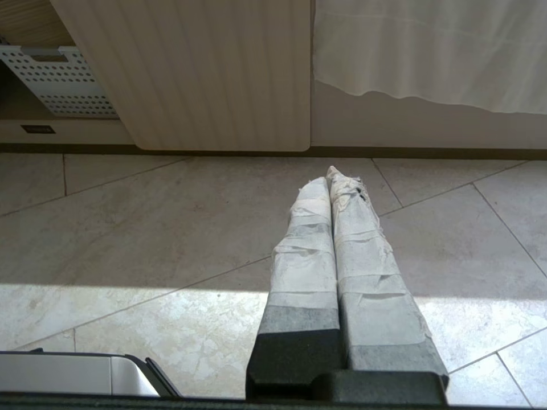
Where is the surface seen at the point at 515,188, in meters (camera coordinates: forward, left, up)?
(0.821, -0.567, 0.040)

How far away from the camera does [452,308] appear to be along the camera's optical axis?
2.267 ft

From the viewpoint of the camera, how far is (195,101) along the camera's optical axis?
763mm

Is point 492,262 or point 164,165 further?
point 164,165

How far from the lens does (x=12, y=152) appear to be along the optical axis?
1.01 meters

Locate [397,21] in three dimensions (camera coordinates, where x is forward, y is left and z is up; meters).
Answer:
(0.586, -0.203, 0.299)

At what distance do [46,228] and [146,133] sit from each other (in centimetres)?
31.6

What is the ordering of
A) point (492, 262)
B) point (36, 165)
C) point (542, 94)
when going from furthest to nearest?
point (36, 165), point (492, 262), point (542, 94)

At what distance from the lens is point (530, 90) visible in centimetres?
66.0

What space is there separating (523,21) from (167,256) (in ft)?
2.59

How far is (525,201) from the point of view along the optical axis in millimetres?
801

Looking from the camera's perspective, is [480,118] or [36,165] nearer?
[480,118]

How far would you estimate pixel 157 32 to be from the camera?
2.079 feet

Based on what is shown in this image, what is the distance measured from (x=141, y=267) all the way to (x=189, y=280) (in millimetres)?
113

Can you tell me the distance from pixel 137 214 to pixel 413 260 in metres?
0.62

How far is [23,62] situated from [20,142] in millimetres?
246

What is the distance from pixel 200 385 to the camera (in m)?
0.66

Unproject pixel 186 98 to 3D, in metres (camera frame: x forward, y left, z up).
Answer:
(0.756, 0.173, 0.215)

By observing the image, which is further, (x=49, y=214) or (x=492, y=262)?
(x=49, y=214)

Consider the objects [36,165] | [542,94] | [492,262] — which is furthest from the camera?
[36,165]

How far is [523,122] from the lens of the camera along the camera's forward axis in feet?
2.44

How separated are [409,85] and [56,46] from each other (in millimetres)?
731

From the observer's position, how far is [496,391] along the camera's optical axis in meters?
0.61
